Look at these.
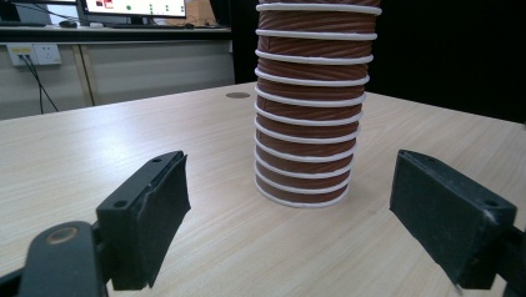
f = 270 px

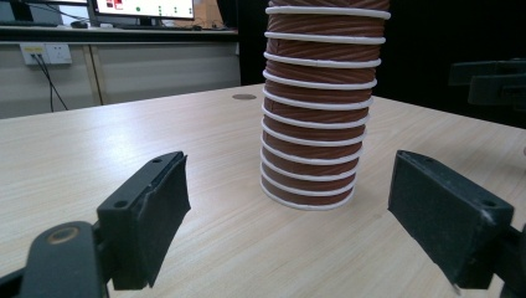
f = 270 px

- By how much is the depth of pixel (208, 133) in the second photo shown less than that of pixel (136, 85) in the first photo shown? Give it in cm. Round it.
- 116 centimeters.
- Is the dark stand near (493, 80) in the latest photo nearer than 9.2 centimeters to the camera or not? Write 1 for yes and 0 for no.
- 0
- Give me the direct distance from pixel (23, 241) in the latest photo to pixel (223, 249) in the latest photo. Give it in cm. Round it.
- 13 centimeters.
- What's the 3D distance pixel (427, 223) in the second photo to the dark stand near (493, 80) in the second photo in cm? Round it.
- 21 centimeters.
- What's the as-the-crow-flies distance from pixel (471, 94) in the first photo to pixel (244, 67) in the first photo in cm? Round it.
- 108 centimeters.
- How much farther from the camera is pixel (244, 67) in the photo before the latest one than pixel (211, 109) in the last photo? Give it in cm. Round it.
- 105 centimeters.
